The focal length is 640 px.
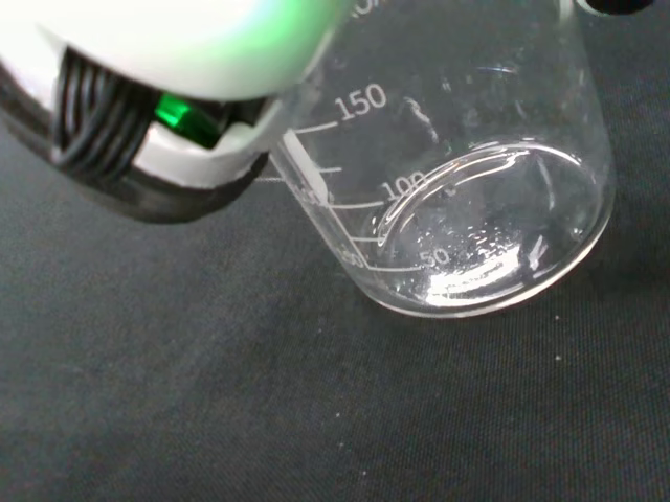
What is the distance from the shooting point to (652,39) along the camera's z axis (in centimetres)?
18.6

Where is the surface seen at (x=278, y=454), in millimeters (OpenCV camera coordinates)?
(-12, 41, 130)

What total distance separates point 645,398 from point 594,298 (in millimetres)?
24

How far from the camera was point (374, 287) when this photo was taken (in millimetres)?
150

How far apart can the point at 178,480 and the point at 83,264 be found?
0.106 m

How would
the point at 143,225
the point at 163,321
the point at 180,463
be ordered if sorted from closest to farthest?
the point at 180,463 < the point at 163,321 < the point at 143,225

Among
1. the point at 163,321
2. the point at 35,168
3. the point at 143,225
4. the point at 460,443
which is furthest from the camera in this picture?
the point at 35,168

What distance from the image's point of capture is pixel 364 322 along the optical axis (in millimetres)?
147

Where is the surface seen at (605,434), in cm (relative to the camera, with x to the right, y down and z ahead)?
(4.5, 3.1, 10.8)

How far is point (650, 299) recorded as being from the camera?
4.87 inches

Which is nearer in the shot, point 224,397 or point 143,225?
point 224,397

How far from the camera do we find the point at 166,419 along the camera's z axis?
14.9cm

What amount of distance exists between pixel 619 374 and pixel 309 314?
0.233 ft

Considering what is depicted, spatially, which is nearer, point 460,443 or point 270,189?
point 460,443

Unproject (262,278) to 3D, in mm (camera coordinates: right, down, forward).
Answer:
(-21, 7, 174)

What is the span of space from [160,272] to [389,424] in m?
0.098

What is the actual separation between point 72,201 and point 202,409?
0.470ft

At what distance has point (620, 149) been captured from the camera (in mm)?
157

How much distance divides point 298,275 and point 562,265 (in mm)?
66

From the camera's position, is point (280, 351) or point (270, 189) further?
point (270, 189)

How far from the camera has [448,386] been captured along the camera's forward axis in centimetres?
12.7

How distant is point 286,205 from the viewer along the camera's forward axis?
19.6cm

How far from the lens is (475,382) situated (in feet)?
0.409
